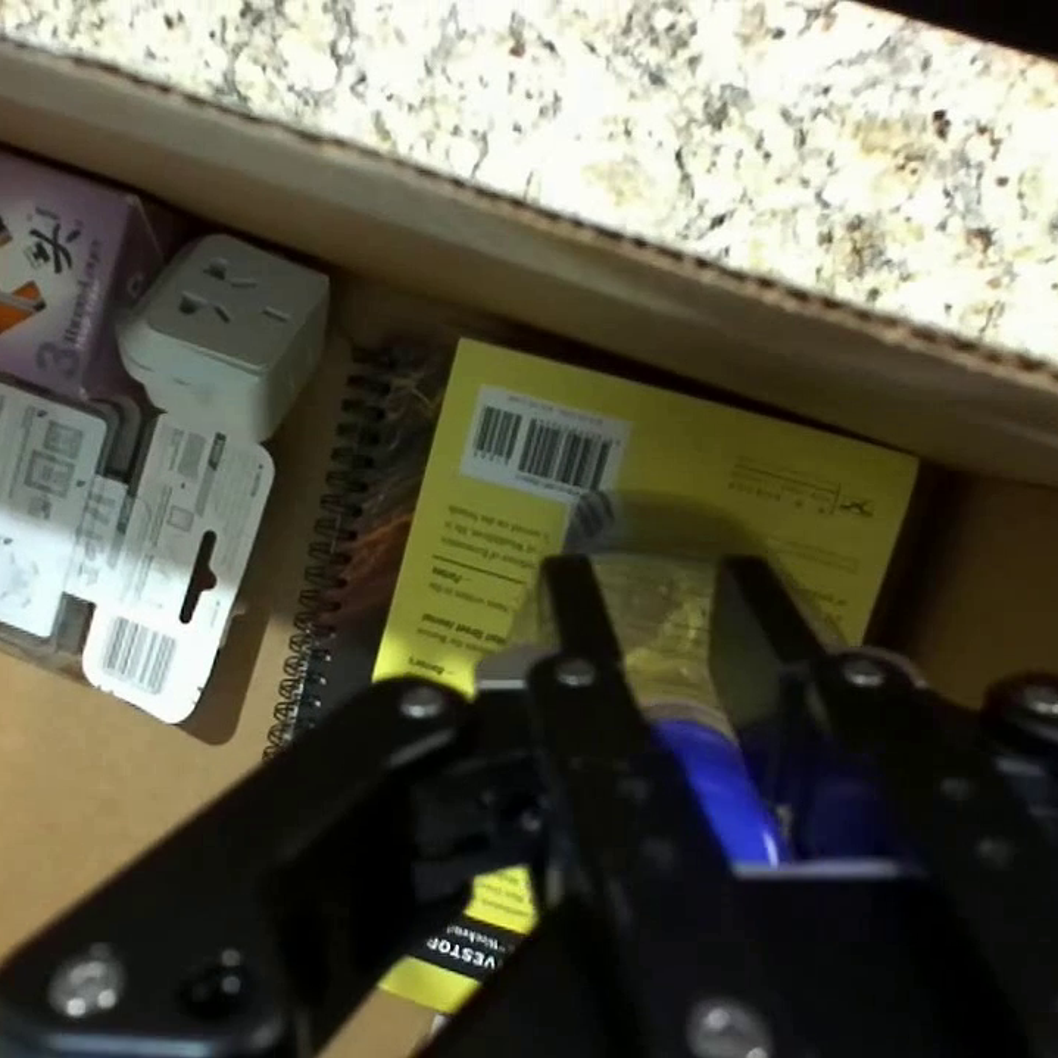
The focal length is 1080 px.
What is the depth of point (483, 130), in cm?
35.2
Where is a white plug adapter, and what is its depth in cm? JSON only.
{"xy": [227, 331], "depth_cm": 32.7}
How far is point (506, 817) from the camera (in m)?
0.122
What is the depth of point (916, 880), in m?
0.091
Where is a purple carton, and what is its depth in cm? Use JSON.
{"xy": [21, 265], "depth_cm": 32.2}
